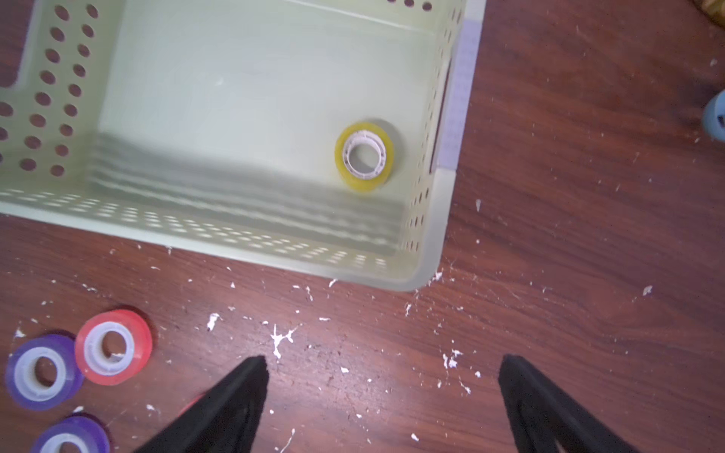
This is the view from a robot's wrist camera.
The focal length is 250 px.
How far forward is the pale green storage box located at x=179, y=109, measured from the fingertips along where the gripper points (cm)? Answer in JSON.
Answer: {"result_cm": 18}
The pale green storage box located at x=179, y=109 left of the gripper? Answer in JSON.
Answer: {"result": true}
